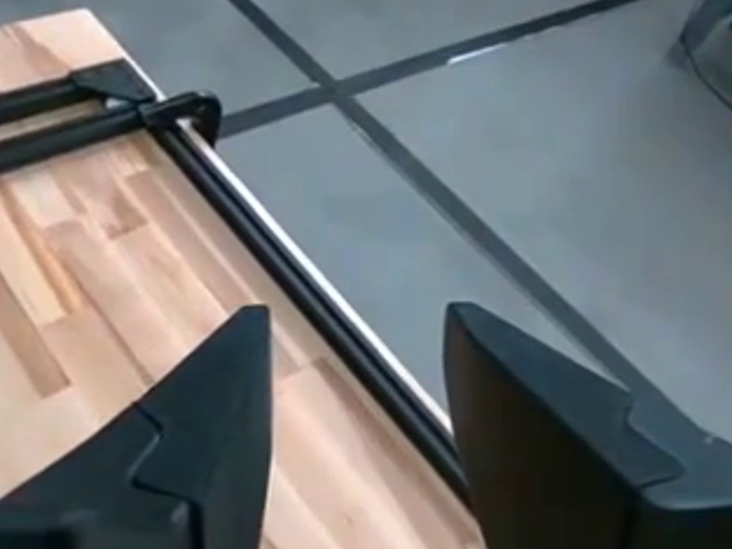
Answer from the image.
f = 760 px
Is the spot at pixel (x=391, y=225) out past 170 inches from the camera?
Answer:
no
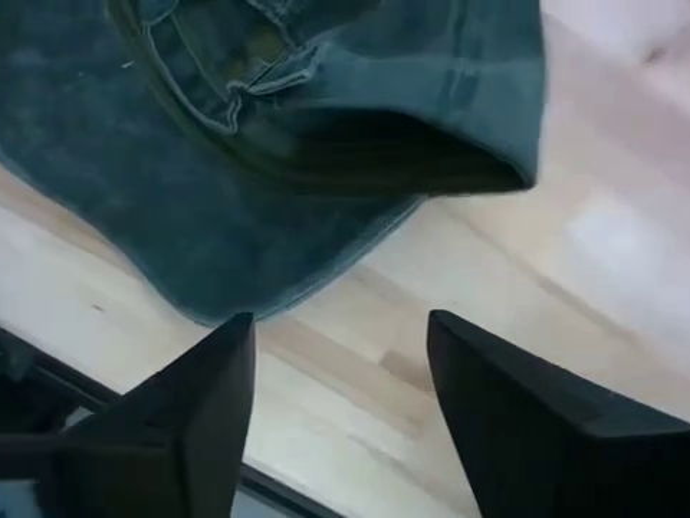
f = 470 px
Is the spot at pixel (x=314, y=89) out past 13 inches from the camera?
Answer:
no
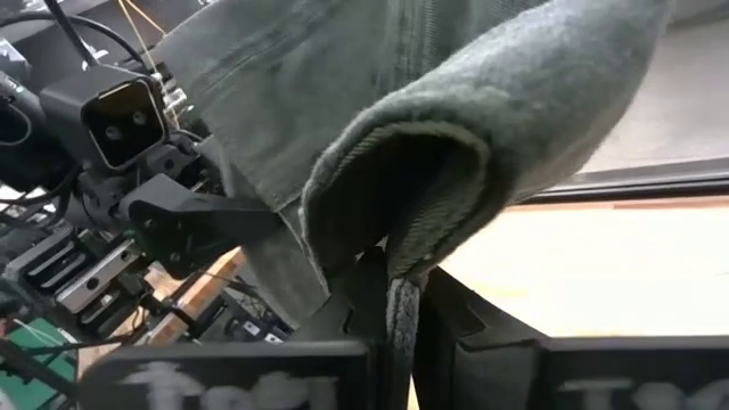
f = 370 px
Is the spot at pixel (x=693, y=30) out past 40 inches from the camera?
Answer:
yes
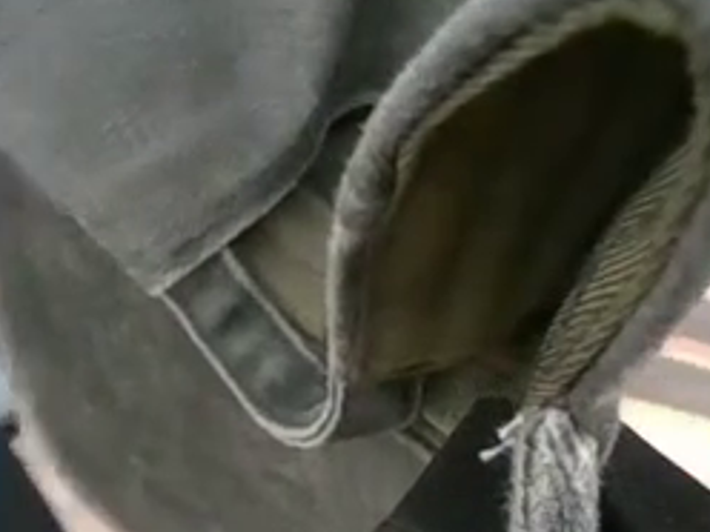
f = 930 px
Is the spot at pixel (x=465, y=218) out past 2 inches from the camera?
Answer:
yes
